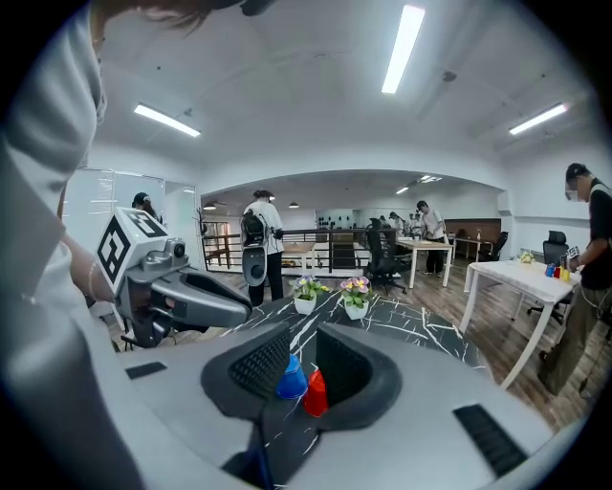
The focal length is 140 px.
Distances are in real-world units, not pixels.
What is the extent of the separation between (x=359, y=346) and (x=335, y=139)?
120.11 inches

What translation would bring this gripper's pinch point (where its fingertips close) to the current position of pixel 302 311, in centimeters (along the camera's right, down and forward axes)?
(-0.3, 17.4, 41.6)

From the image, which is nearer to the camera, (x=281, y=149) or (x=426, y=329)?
(x=426, y=329)

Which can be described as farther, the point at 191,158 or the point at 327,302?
the point at 191,158

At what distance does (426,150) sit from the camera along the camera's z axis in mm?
1985

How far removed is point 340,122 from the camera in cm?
209.1

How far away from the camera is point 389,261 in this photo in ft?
6.525

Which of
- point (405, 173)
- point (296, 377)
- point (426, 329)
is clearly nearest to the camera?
point (296, 377)

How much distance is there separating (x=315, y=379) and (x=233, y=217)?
5204 mm

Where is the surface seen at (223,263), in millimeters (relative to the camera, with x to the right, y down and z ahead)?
(-2276, 341, 3698)

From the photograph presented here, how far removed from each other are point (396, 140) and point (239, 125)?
9.836 ft

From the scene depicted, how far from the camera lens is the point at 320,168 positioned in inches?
96.10

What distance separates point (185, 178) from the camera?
259.8 centimetres

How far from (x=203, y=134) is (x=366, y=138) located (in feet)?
10.337

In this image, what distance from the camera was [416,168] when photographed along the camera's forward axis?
7.039 ft

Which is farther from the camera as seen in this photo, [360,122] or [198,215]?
[198,215]

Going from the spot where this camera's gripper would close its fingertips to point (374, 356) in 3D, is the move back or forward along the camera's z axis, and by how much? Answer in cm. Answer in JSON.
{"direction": "back", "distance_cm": 5.0}

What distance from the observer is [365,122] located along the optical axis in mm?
2025

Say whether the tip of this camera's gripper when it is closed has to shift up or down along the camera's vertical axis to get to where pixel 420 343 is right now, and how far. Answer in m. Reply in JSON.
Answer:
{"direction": "down", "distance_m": 0.212}

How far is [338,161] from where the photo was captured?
2.351 m

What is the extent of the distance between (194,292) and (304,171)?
2841mm

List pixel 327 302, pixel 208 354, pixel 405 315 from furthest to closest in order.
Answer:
pixel 327 302
pixel 405 315
pixel 208 354

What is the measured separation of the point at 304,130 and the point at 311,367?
10.454 feet

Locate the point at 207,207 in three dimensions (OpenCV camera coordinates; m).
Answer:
(-3.133, -1.424, 4.042)

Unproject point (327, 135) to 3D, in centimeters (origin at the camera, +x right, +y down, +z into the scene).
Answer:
(40.6, -212.5, 221.9)

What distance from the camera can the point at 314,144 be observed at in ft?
7.588

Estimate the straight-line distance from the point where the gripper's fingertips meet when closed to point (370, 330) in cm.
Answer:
41.9
